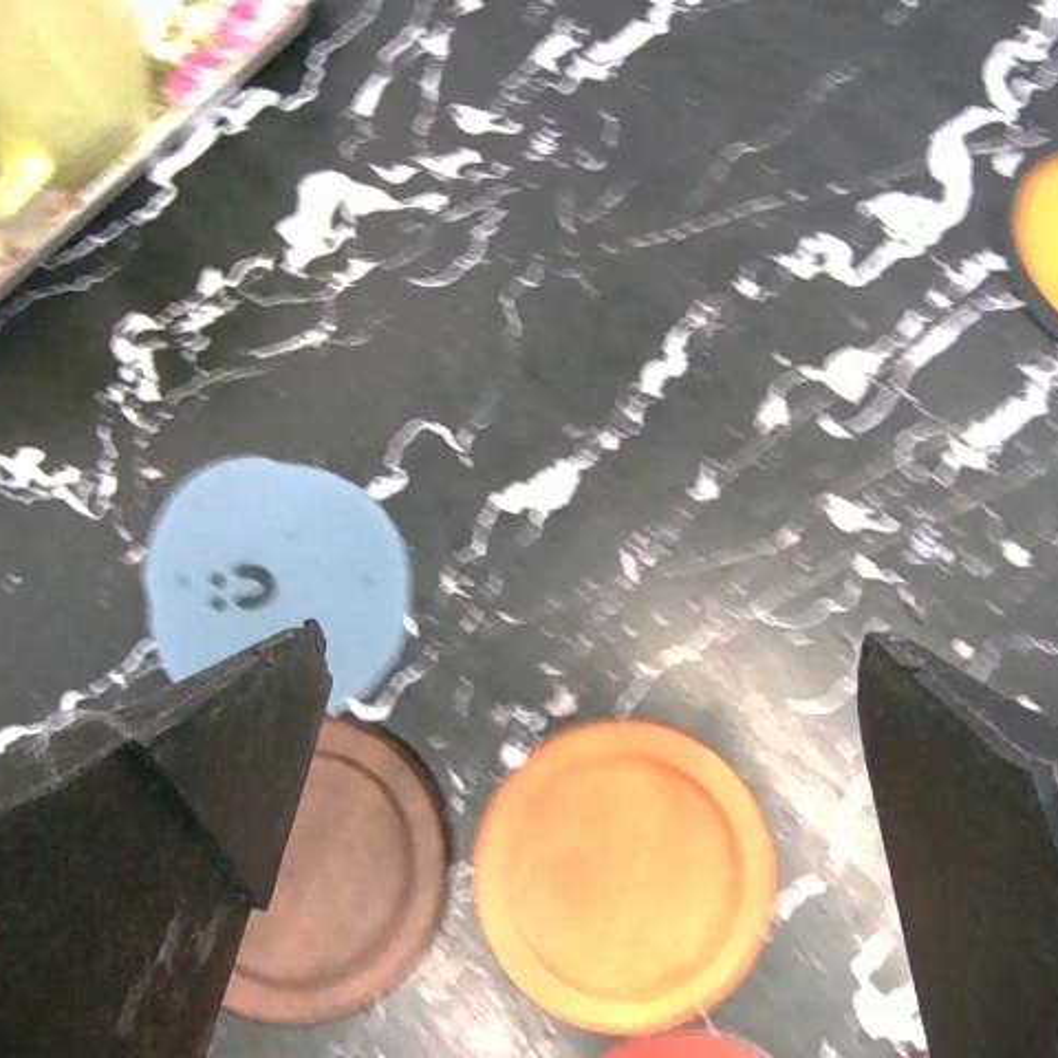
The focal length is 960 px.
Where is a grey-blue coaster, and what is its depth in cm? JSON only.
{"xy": [278, 545], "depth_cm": 30.9}
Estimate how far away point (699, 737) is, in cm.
29.8
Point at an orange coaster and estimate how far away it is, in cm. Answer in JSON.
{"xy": [622, 860], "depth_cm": 28.6}
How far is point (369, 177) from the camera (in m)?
0.333
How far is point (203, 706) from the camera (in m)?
0.107
